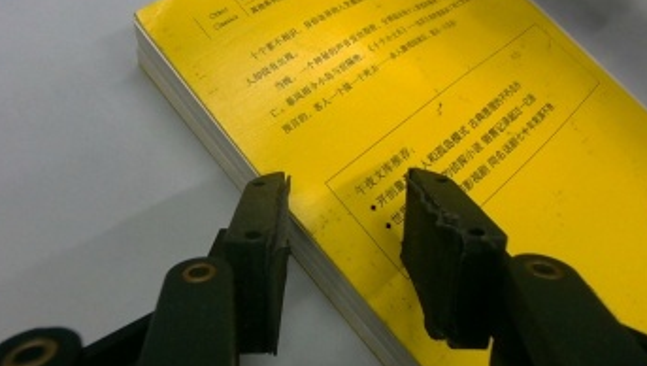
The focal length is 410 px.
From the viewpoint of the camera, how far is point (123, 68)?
127 millimetres

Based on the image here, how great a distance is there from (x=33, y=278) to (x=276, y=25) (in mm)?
92

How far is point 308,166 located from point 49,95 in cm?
8.1

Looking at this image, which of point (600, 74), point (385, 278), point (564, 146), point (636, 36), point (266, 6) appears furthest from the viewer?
point (636, 36)

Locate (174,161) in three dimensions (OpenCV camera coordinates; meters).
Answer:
(-0.044, -0.006, 0.120)

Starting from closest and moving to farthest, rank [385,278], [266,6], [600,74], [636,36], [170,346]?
[170,346] < [385,278] < [266,6] < [600,74] < [636,36]

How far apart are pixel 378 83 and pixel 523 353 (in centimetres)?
9.0

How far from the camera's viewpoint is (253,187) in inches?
3.42

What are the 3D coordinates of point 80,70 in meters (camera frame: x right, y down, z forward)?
(-0.075, -0.034, 0.123)

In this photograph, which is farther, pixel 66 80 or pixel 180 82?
pixel 66 80

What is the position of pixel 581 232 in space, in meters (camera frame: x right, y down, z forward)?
(0.084, 0.016, 0.135)

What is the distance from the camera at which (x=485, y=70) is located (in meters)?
0.16

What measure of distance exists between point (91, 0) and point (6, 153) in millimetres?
59

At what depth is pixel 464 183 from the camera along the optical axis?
4.87 inches

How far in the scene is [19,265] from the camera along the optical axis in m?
0.10

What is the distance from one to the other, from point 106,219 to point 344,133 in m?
0.07

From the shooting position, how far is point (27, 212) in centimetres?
10.4

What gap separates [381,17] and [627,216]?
11.3cm

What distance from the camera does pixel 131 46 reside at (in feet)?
0.43

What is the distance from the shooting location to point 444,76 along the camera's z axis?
147mm

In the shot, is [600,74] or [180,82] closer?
[180,82]

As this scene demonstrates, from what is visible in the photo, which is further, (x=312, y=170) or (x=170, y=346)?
(x=312, y=170)

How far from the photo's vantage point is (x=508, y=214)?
125 millimetres
